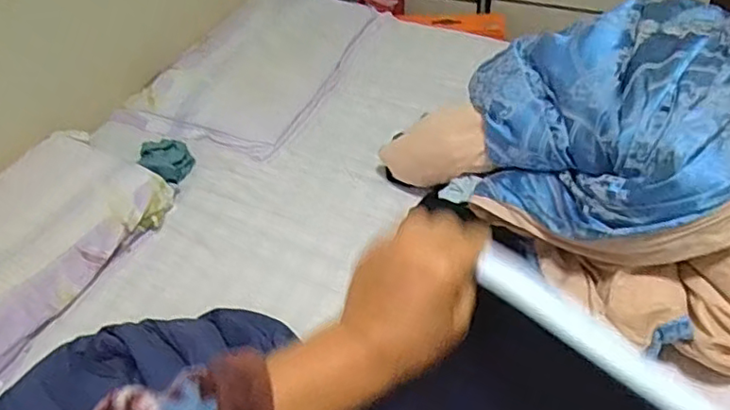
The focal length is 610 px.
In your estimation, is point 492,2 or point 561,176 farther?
point 492,2

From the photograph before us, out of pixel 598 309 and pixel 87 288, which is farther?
pixel 87 288

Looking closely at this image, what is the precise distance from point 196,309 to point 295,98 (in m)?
0.671

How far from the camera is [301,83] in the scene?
173.0 cm

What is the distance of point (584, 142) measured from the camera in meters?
1.076

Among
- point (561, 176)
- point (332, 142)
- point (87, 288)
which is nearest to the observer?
point (561, 176)

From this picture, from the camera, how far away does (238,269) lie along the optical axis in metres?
1.341

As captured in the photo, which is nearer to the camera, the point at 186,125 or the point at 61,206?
the point at 61,206

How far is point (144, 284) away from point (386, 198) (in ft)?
1.871

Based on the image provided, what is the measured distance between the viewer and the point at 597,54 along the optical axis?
112.4 cm

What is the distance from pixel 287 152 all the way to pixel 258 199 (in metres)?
0.178

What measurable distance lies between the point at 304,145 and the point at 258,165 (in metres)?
0.132

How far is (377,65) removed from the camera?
180.9 cm

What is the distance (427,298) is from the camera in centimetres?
37.0

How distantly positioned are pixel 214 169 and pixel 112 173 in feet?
0.820

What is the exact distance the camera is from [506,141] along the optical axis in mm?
1144

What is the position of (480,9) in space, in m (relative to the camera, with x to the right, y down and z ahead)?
(0.463, -0.790, 2.513)

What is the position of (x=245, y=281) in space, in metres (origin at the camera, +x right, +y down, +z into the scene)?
(-0.266, 0.170, 1.332)

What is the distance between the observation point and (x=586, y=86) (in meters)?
1.070

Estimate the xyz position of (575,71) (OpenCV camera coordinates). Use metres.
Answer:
(0.371, -0.236, 1.102)

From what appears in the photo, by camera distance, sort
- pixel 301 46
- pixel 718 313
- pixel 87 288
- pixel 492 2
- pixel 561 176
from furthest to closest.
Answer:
pixel 492 2
pixel 301 46
pixel 87 288
pixel 561 176
pixel 718 313

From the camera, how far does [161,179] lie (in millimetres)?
1413

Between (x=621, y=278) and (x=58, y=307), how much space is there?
1094 millimetres
